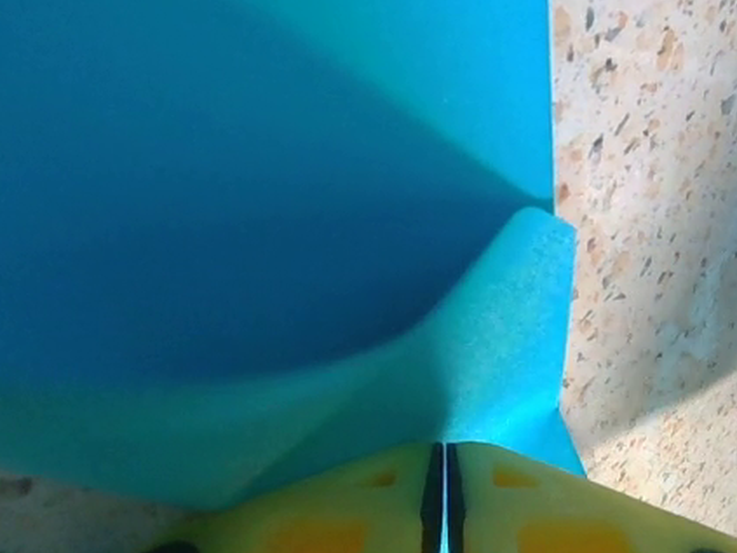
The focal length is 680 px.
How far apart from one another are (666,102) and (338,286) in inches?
2.33

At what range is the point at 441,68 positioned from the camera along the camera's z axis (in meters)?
0.065

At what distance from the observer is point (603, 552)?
64mm

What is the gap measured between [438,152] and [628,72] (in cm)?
3.5

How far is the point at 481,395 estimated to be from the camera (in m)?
0.093

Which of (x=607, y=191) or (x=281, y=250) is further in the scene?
(x=607, y=191)

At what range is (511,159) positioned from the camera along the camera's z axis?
3.01 inches

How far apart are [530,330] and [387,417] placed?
24mm

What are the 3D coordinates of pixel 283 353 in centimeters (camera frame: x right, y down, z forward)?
(-0.8, 0.7, 6.9)

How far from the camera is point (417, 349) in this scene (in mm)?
81

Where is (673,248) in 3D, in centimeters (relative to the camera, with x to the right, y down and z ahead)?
(5.4, -0.5, 11.6)

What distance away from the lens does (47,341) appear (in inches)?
2.15

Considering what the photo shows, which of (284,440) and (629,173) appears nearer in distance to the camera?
(284,440)

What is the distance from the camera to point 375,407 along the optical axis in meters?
0.082

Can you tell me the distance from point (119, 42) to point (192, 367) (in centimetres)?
2.9

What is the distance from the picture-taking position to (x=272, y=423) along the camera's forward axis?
2.86 inches

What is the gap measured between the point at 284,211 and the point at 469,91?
0.023 m

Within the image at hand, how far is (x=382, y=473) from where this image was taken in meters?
0.080

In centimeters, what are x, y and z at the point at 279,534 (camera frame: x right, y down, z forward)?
(-0.9, 2.5, 7.0)

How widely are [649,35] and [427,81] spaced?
40 mm
